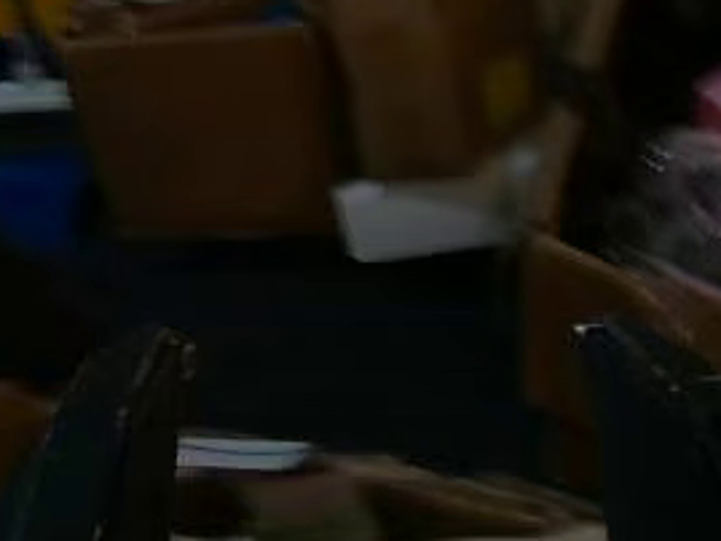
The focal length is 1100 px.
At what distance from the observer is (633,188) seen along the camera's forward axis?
727 millimetres

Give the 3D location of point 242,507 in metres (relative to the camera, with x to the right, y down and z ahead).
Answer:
(-0.044, 0.088, 0.412)

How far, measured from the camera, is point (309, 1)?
100.4cm

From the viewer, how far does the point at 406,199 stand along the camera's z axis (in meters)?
1.046

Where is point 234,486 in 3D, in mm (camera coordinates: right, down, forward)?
(-47, 80, 409)

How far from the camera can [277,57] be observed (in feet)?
3.236

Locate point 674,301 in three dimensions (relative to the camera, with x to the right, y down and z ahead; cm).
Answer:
(18.4, 1.8, 65.4)

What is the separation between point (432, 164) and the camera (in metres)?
1.026

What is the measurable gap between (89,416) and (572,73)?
0.751 metres

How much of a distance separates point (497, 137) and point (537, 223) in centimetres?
30.9

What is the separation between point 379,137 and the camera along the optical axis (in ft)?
3.390

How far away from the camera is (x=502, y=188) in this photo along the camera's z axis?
1.017 meters

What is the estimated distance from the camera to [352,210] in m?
1.073

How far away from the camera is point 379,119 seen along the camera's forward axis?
102.1cm
